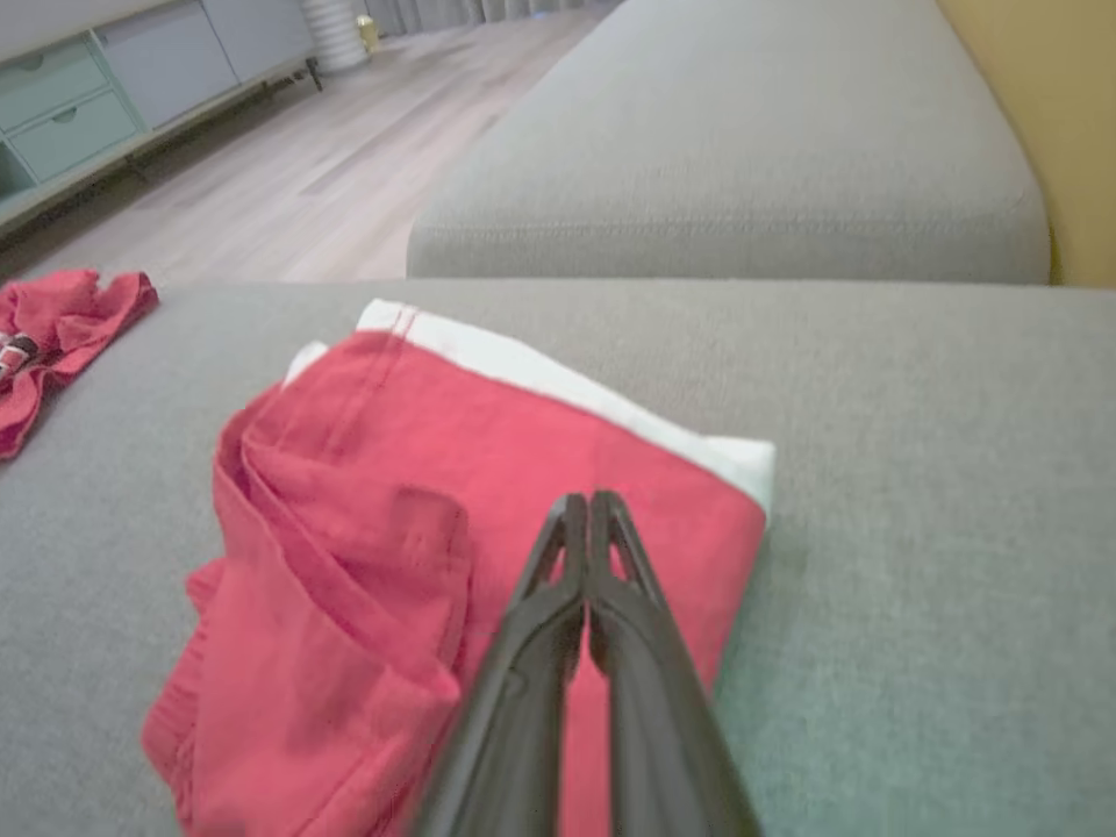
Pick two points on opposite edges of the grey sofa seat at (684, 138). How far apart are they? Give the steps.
Real size ≈ 50.0 cm
Edge pixels: (485, 136), (1016, 142)
Size in the image = √((1016 − 485)² + (142 − 136)²) = 531 px
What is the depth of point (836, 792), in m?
0.135
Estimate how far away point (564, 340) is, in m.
0.289
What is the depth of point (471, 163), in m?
0.581
